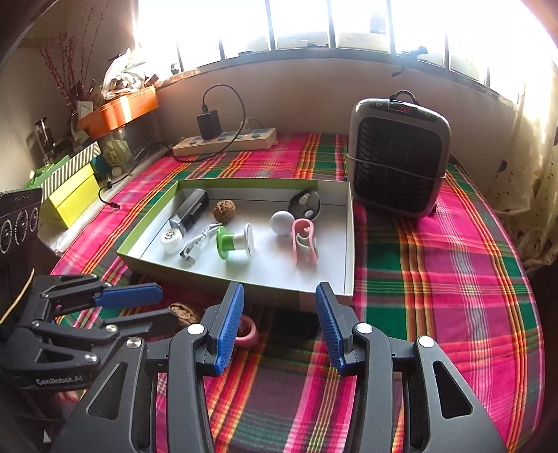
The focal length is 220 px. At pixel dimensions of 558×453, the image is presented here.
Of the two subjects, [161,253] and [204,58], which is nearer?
[161,253]

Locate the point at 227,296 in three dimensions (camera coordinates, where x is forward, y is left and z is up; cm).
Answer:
(10.3, 2.5, -3.2)

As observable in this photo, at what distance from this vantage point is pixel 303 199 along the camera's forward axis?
229 mm

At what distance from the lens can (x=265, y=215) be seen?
0.256 metres

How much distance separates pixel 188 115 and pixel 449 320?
700 millimetres

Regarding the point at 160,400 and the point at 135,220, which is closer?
the point at 160,400

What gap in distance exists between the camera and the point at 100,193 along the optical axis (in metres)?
0.418

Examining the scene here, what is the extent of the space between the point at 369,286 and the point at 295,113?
446 millimetres

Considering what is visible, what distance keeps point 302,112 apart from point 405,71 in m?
0.276

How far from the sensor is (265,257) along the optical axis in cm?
21.1

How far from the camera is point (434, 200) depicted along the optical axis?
19.2cm

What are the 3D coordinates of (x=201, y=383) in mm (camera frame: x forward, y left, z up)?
(56, 25, -50)

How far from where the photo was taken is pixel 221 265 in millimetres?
210

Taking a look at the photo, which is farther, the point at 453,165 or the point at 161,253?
the point at 453,165

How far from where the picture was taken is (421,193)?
191 mm

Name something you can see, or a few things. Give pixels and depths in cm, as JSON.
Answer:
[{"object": "heater", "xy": [398, 157], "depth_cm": 18.7}, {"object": "plaid cloth", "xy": [436, 278], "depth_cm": 16.6}]

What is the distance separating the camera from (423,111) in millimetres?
151

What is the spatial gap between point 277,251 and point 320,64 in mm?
431
